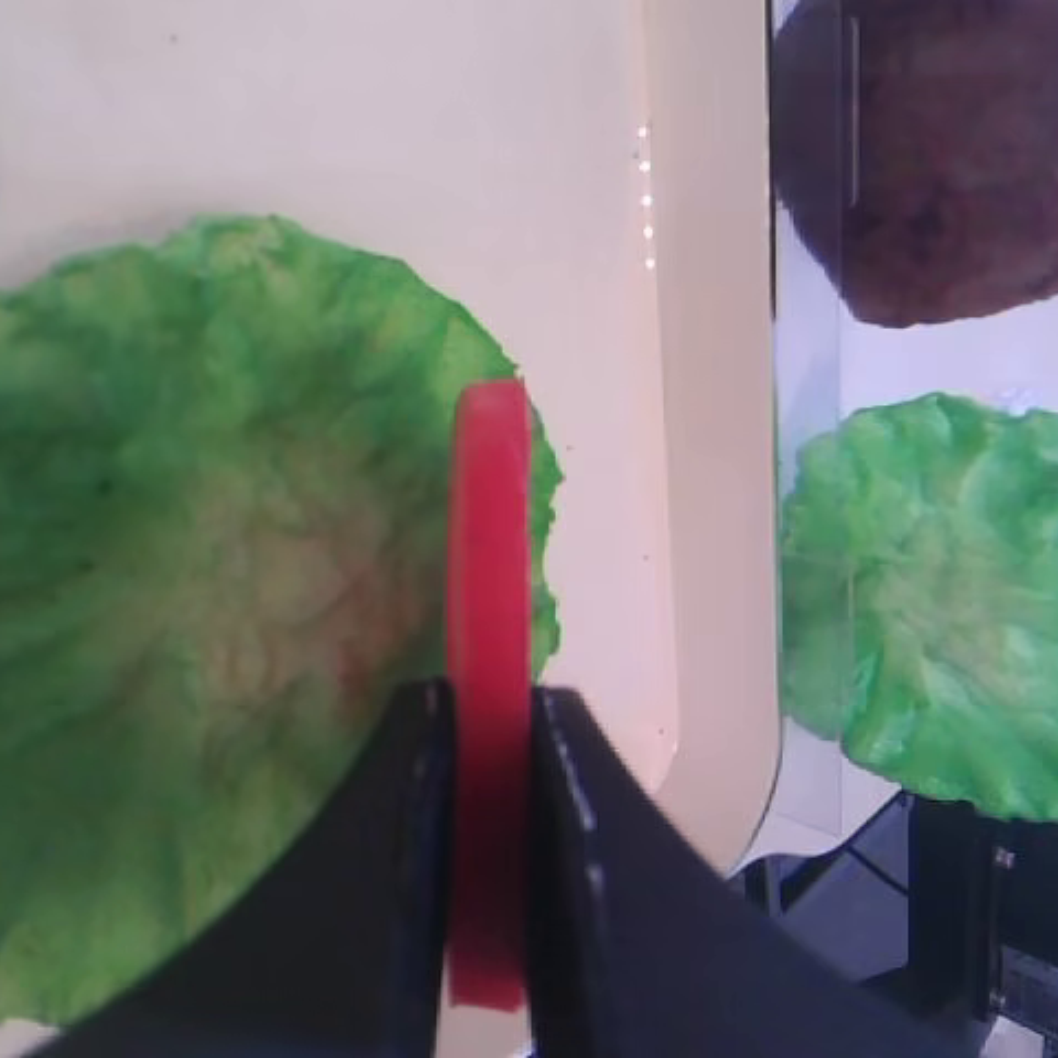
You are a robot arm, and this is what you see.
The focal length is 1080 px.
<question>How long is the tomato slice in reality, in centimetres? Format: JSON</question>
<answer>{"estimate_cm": 6.3}</answer>
